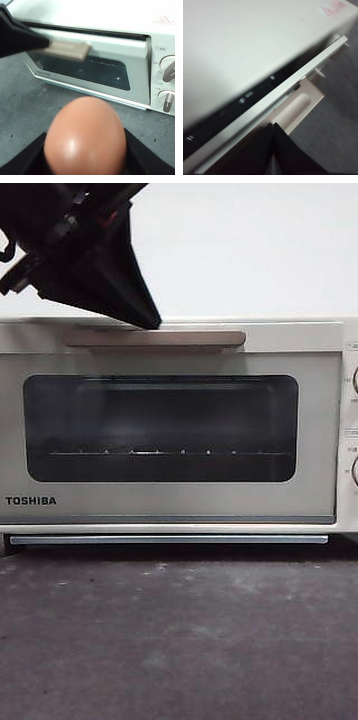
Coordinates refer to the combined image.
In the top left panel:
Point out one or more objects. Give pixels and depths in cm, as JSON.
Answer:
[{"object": "oven", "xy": [115, 8], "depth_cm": 30.0}, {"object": "reddish-brown egg", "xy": [84, 151], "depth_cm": 8.4}]

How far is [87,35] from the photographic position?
301 millimetres

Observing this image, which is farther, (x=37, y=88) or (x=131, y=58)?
(x=37, y=88)

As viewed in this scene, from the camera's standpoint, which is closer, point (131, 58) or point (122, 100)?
point (131, 58)

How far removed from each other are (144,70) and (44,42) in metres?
0.161

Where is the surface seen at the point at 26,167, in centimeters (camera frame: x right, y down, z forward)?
(-2.4, 3.2, 8.0)

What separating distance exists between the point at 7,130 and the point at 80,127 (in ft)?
1.383

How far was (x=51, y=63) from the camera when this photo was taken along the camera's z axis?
51.4 cm

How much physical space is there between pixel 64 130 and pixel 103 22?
226mm

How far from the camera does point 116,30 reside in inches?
10.72

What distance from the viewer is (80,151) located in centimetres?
8.4

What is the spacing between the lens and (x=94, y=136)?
0.088 meters

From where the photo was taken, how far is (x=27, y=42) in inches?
11.89

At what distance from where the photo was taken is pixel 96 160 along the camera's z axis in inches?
3.31

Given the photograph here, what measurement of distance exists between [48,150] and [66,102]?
384 millimetres

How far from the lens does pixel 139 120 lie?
402mm

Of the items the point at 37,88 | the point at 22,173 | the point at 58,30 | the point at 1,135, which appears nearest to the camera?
the point at 22,173

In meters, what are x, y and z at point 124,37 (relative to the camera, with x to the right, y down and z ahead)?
(0.052, -0.071, 0.286)
